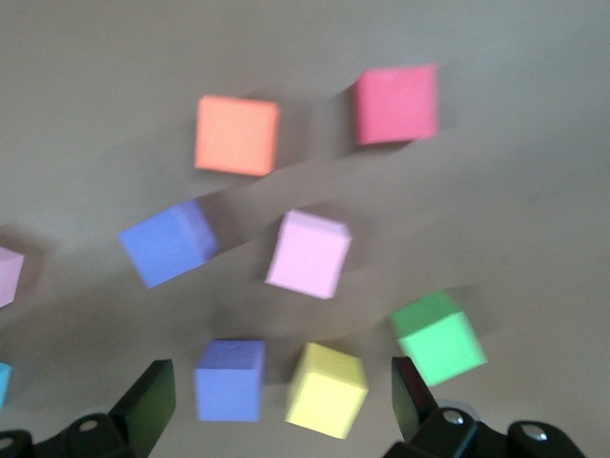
Q1. Is it true that the purple block seen at <312, 247> is more than 5 centimeters off the gripper's pointing axis? Return a boolean.
A1. false

Q2. Is the green cube seen at <435, 333> left of the claw? Return a boolean.
A2. false

Q3. From the camera's view, compared with the purple block seen at <312, 247>, is the purple cube seen at <11, 261> right or left?
A3. left

Q4. Seen from the wrist camera, is moving the green cube seen at <435, 333> toward the yellow cube seen at <327, 390> a move to the right or to the left?
A4. left

Q5. The gripper should line up with the yellow cube seen at <327, 390>. Does that mean moving down or up in the image?
A5. down

Q6. In image coordinates, must the green cube seen at <435, 333> move up or down to reach the purple cube seen at <11, 261>?
A6. up

Q7. Moving 9 centimeters along the pointing direction, do the gripper's fingertips overshoot the yellow cube seen at <327, 390>? Return a boolean.
A7. false

